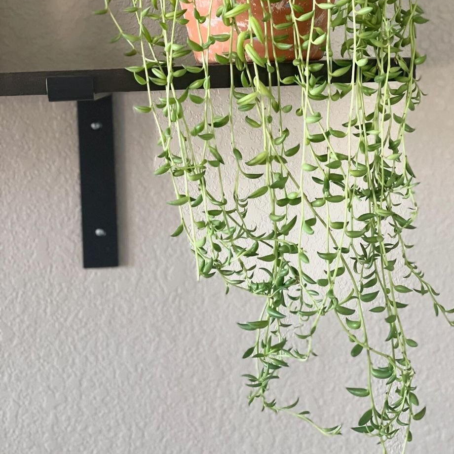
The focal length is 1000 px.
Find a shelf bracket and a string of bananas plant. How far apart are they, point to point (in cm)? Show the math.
Shelf bracket: at (93, 167), depth: about 79.9 cm
String of bananas plant: at (345, 47), depth: about 64.8 cm
Difference across the image: about 20.7 cm
Depth difference = 79.9 - 64.8 = 15.1 cm
Distance = sqrt(difference across the image^2 + depth difference^2) = sqrt(20.7^2 + 15.1^2) = 25.6 cm
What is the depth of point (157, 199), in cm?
81.0
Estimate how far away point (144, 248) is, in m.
0.81
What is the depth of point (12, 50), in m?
0.79
